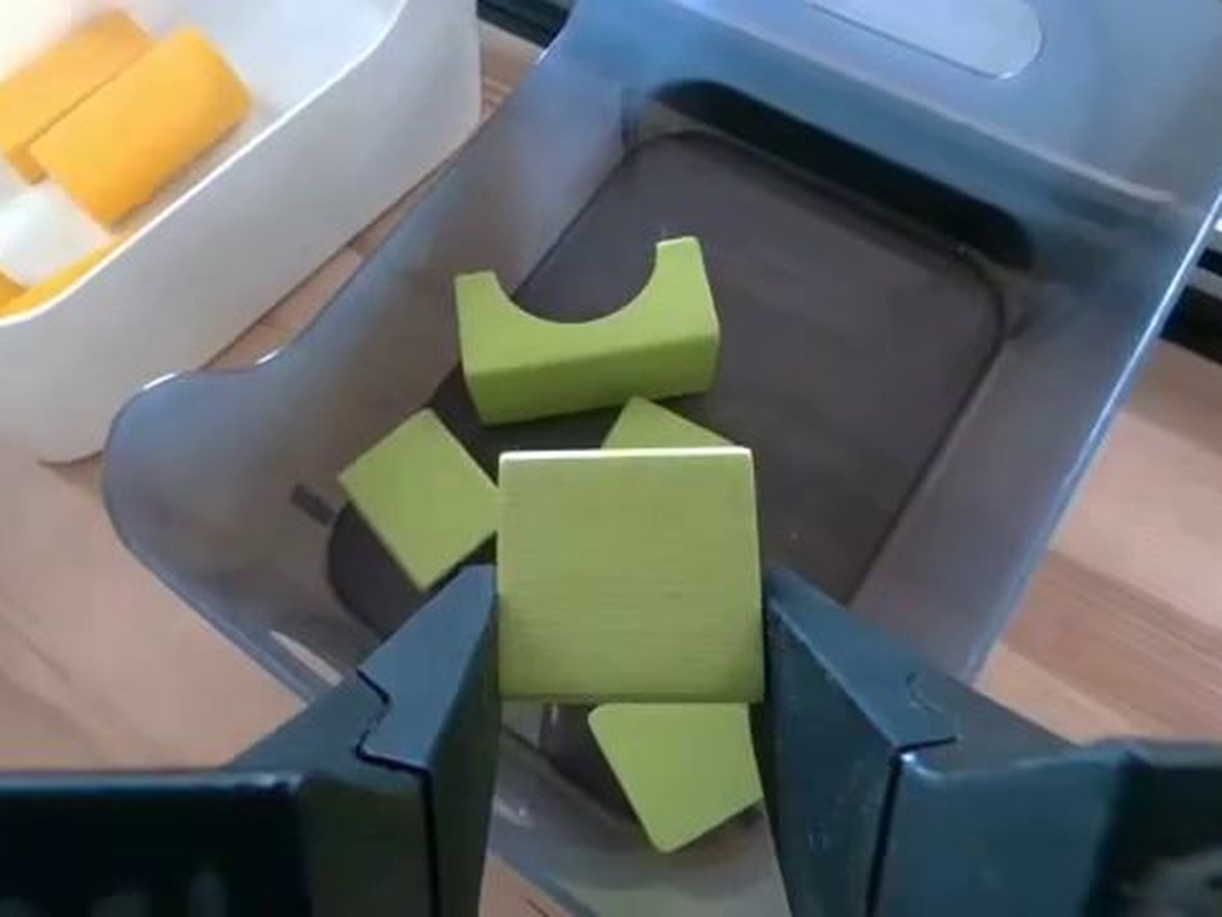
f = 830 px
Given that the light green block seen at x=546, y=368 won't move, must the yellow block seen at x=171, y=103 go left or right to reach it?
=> right
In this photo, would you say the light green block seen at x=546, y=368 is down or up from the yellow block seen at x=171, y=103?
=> down
